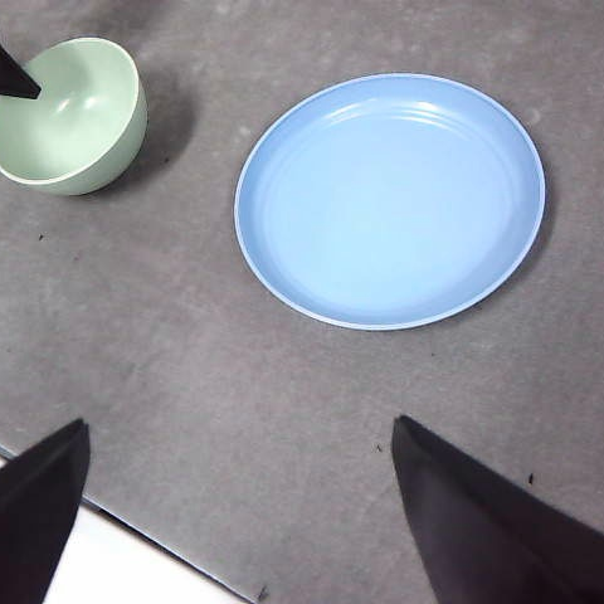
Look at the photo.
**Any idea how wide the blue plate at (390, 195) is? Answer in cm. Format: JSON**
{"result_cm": 19.9}

